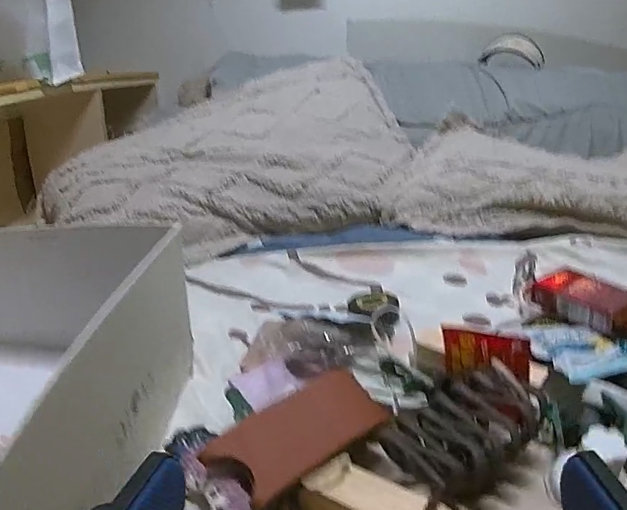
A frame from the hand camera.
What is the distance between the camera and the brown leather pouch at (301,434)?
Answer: 21.9 centimeters
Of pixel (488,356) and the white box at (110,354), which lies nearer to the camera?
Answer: the white box at (110,354)
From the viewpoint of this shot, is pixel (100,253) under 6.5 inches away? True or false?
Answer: false
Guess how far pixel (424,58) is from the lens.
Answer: 115.7 centimeters
